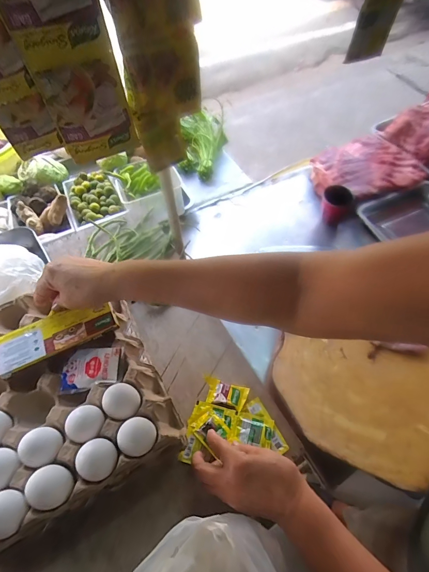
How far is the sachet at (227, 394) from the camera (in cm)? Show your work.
Edges: (205, 380), (249, 392)
Real size: about 7.4 cm
Size in pixels = sqrt((249 - 205)^2 + (392 - 380)^2) = 46 px
Focal length: about 310 px
Distance = focal length * real size / size in pixels = 310 * 7.4 / 46 = 49.9 cm
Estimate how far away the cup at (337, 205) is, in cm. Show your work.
Edges: (334, 185), (334, 226)
Real size: about 11.9 cm
Size in pixels = 226 - 185 = 41 px
Distance = focal length * real size / size in pixels = 310 * 11.9 / 41 = 90.0 cm
